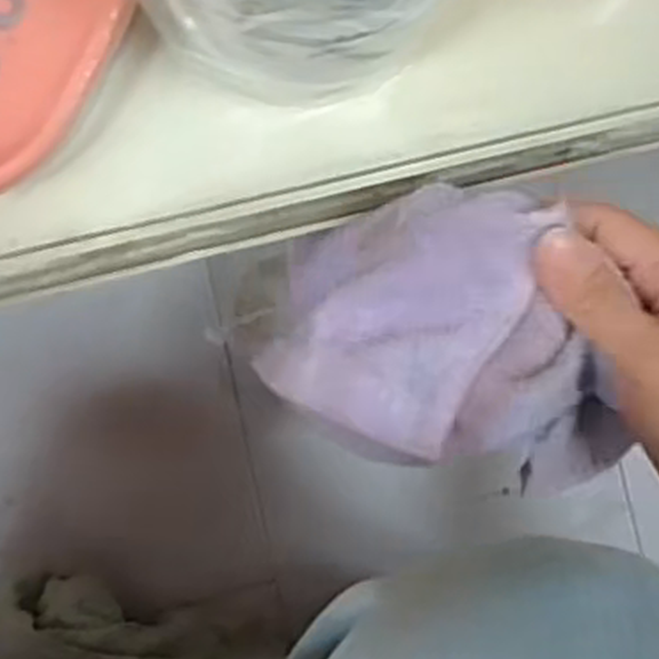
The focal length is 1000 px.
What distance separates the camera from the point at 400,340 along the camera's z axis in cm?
37.8

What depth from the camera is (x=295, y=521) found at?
0.572 meters

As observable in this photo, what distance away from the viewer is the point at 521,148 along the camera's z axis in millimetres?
435

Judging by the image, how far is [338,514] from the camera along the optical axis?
0.572 m

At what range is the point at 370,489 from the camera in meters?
0.573

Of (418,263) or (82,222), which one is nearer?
(418,263)

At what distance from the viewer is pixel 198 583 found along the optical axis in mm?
565

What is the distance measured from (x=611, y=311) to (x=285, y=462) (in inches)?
10.51

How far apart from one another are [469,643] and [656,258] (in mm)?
188

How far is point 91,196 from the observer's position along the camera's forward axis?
41.6cm

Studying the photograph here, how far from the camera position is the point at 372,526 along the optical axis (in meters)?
0.572

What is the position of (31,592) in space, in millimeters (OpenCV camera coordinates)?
(-142, 123, 512)

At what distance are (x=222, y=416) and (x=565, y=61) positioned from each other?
0.889ft

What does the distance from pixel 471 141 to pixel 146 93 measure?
14.0cm

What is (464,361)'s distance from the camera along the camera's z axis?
0.364 m

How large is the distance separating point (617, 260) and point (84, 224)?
21.5cm

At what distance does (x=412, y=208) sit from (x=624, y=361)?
0.099m

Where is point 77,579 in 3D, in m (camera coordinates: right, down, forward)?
(-0.123, 0.120, 0.523)

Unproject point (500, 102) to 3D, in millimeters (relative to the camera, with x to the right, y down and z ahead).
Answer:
(75, -101, 427)

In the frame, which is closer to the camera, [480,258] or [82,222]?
[480,258]
